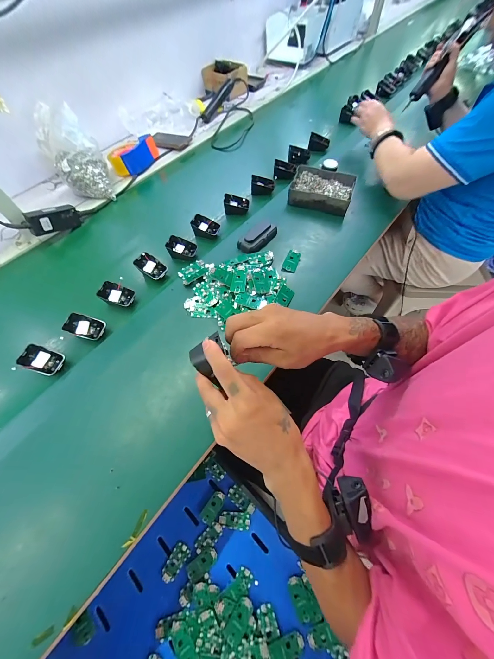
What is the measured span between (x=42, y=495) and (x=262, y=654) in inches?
18.16

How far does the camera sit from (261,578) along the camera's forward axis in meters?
0.49

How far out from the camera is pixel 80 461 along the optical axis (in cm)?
41.7

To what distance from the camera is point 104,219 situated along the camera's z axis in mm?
753

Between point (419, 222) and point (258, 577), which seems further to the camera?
point (419, 222)

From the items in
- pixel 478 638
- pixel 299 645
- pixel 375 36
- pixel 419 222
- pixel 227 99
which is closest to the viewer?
pixel 478 638

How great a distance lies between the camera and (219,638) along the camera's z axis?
0.45m

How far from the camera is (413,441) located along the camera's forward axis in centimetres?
26.5

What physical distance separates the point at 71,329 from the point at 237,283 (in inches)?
13.44

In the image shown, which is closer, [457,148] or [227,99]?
[457,148]

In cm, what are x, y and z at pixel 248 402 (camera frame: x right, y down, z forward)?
(0.2, 6.9, 23.6)

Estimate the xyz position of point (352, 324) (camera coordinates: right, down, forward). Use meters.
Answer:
(0.131, -0.006, 0.310)

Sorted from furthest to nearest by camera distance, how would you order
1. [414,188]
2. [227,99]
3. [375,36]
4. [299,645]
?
[375,36]
[227,99]
[414,188]
[299,645]

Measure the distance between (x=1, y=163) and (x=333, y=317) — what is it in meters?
1.18

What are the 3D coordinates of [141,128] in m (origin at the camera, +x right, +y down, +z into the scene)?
(-0.385, -0.734, 0.911)

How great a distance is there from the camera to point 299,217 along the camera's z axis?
65.8 centimetres

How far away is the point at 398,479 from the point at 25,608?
49.0cm

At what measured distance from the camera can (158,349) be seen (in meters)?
0.49

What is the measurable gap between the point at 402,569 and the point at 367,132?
3.271 ft

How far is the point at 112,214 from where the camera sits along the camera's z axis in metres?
0.77

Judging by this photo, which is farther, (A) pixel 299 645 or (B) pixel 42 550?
(A) pixel 299 645

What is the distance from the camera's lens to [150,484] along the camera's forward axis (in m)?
0.39

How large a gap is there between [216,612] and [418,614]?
1.436ft
